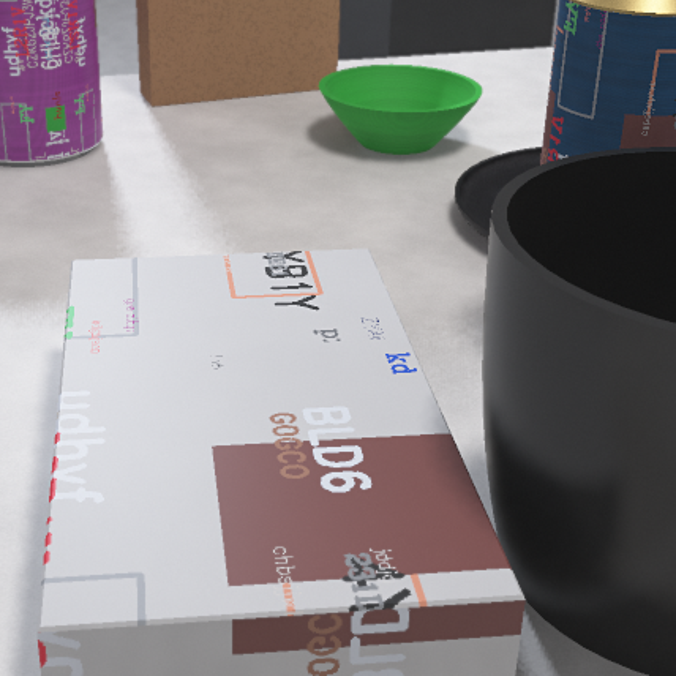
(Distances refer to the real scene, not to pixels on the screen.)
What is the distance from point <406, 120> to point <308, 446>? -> 0.312 m.
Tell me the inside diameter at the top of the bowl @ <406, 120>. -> 0.078 m.
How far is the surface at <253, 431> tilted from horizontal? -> 0 deg.
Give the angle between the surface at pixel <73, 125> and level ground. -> 90 deg.
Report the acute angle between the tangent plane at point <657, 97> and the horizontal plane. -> 90 deg.
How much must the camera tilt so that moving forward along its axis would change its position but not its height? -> 29 deg.
